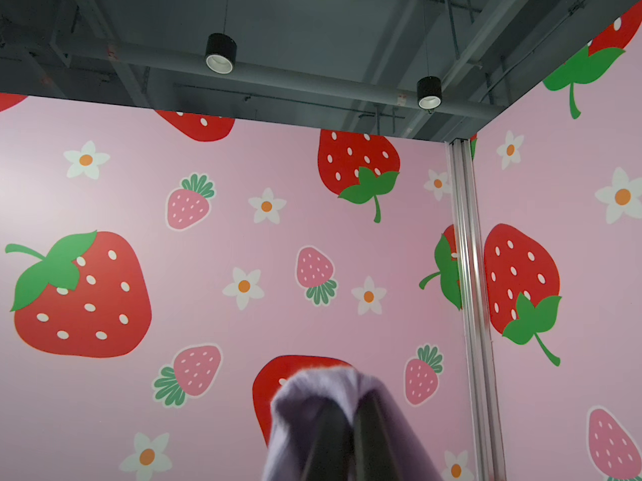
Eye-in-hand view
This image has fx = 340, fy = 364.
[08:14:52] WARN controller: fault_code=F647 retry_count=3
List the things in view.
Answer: patterned walls, ceiling pipes, two cylindrical lights, vertical corner strip, blurry pale purple object
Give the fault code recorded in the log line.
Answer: The fault code is F647.
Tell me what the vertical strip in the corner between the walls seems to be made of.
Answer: It seems to be made of silvery metal.
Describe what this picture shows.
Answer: Looking upward, the picture shows pink walls decorated with strawberries and white flowers beneath a dark ceiling with pipes and two hanging lights, with a blurry pale purple object at the bottom.
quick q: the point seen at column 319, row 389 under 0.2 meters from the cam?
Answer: Yes.
